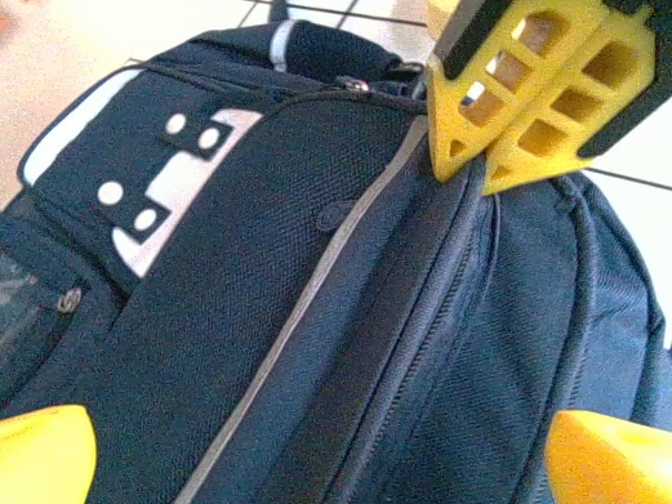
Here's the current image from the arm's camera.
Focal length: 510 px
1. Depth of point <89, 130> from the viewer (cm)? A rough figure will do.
34 cm
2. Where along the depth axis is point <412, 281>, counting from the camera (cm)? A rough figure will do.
15 cm
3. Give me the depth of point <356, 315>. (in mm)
164 mm
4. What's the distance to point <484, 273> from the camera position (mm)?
161 mm
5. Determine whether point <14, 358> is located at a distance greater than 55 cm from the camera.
No
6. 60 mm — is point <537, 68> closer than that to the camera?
No
